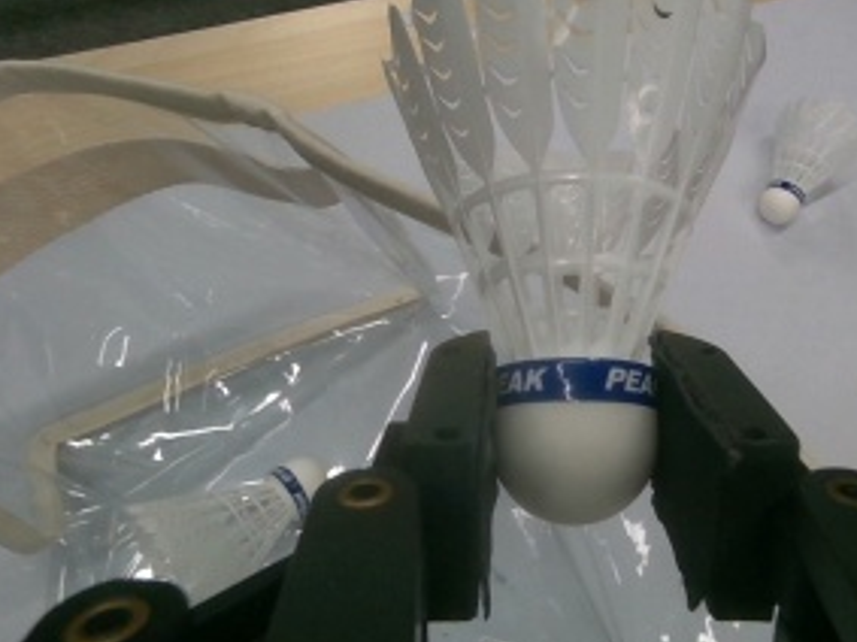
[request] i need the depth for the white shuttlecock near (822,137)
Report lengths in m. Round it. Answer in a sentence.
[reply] The depth of the white shuttlecock near (822,137) is 0.43 m.
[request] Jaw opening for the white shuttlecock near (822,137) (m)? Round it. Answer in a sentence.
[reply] The real width of the white shuttlecock near (822,137) is roughly 0.05 m.
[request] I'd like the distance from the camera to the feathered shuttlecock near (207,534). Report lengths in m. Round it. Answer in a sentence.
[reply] The feathered shuttlecock near (207,534) has a depth from the camera of 0.26 m.
